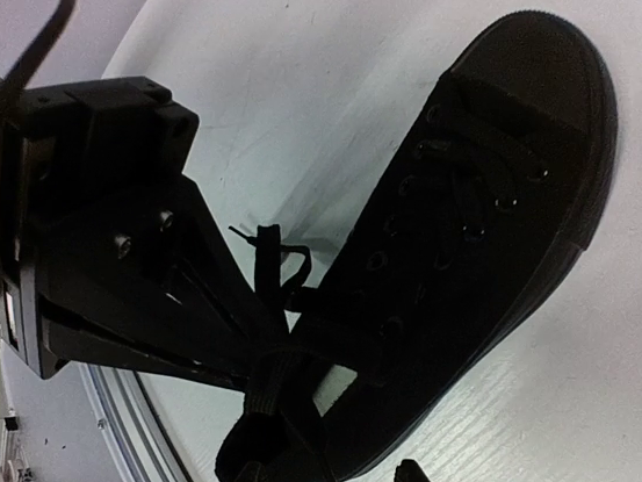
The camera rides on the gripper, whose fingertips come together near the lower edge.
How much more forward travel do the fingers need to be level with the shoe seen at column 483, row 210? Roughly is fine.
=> The shoe seen at column 483, row 210 is 7 cm ahead.
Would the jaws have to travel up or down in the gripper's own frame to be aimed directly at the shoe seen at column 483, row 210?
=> Move the gripper up.
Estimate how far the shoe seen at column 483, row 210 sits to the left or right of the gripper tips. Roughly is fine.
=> I'd say 5 cm right.
